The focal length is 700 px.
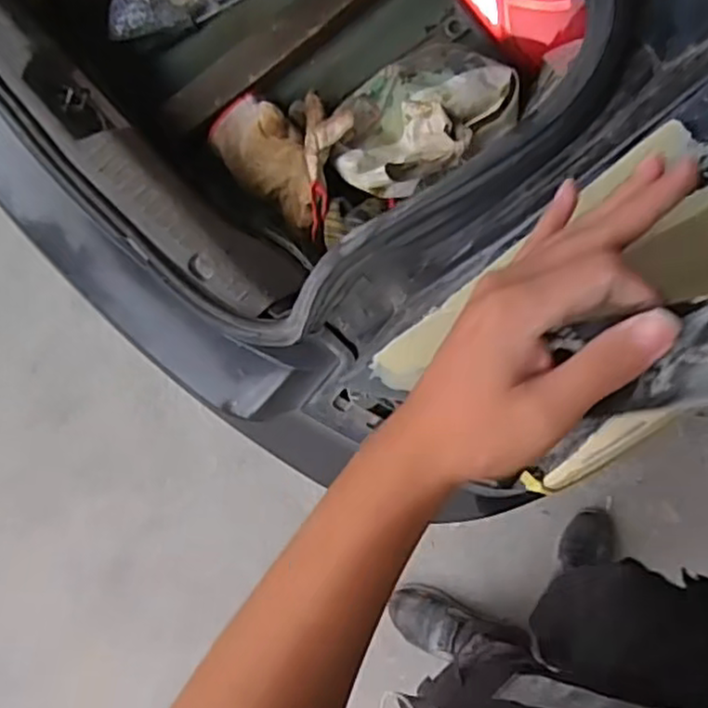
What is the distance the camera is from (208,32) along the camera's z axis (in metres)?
1.053

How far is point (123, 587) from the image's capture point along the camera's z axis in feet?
4.694

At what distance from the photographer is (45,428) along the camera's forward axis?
4.890 feet

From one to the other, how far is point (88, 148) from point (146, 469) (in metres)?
0.761

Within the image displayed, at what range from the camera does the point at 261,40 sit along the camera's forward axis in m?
1.000

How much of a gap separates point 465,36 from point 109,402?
38.92 inches

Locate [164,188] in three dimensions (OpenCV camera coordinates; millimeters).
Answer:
(-226, -198, 831)

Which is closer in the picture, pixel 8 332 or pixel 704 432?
pixel 704 432

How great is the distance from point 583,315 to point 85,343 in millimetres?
1361

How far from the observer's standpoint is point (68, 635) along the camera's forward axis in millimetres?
1438

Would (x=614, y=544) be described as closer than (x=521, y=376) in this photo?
No

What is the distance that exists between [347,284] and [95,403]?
1076 millimetres

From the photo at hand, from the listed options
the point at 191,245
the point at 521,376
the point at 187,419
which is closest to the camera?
the point at 521,376

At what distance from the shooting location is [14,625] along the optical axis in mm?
1463

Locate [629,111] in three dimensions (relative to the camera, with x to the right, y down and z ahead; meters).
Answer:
(0.167, -0.147, 0.423)

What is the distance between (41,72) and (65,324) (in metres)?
0.685

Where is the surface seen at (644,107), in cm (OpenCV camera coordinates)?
(17.5, -14.9, 42.1)

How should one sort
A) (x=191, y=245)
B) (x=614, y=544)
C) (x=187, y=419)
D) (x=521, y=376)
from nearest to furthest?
(x=521, y=376)
(x=191, y=245)
(x=614, y=544)
(x=187, y=419)

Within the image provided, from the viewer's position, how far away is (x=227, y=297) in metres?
0.799

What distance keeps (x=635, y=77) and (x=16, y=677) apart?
5.210ft

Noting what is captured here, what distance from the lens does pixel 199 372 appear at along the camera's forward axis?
82.4cm

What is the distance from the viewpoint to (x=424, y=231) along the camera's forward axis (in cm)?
44.8

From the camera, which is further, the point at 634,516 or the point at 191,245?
the point at 634,516
